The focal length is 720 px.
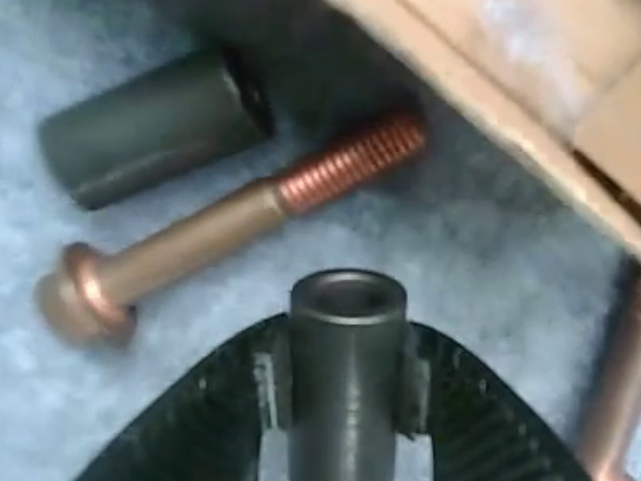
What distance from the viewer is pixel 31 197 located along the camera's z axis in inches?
5.49

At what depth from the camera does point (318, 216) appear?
0.135 meters

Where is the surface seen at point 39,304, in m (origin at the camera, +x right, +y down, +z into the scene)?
(-0.049, 0.011, 0.133)

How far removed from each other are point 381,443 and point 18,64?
0.089 m

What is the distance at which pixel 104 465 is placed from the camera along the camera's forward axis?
0.087 meters

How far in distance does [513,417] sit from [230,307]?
0.066 meters

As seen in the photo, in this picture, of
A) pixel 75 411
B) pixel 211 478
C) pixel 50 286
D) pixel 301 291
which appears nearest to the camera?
pixel 211 478

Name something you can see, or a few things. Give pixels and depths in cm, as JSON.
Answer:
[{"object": "cardboard box", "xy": [497, 29], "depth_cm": 11.5}, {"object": "sleeve", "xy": [341, 403], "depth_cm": 10.8}]

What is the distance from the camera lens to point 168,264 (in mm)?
131

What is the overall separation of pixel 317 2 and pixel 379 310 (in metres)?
0.053

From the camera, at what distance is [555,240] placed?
5.23 inches

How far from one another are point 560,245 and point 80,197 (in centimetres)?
8.5

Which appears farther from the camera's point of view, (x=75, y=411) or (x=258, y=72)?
(x=75, y=411)

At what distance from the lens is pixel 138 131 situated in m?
0.117

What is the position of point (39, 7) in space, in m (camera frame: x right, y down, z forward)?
(-0.047, -0.039, 0.125)

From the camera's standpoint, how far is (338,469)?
4.43 inches

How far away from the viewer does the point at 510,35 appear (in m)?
0.115

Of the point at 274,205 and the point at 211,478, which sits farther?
the point at 274,205
